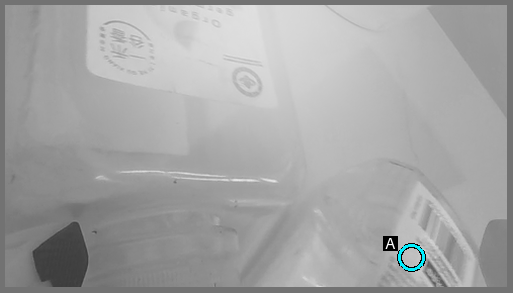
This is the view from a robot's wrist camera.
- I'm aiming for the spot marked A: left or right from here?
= right
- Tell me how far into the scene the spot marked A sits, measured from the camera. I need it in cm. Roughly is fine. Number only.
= 12
